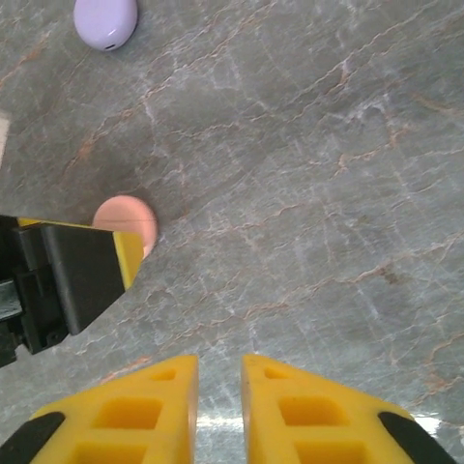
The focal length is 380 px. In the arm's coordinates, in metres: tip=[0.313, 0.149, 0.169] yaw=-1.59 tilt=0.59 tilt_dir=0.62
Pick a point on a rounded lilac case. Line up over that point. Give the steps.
Rounded lilac case: pixel (105, 23)
Where the gripper would land: (311, 287)
Error right in the picture ≈ -0.139 m
Error up in the picture ≈ 0.183 m
Picture right, in the arm's axes = (cos(yaw), sin(yaw)) = (cos(-1.59), sin(-1.59)) = (-0.019, -1.000)
Picture up, in the arm's axes = (-sin(yaw), cos(yaw)) = (1.000, -0.019)
Move = error right · picture right + error up · picture up = -0.139 · (-0.019, -1.000) + 0.183 · (1.000, -0.019) = (0.186, 0.136) m
Target = tip + move = (0.313, 0.149) + (0.186, 0.136) = (0.499, 0.285) m
Distance to move = √(0.186² + 0.136²) = 0.230 m
Lined up to begin with (within 0.02 m)? 0.230 ≥ 0.02, so no
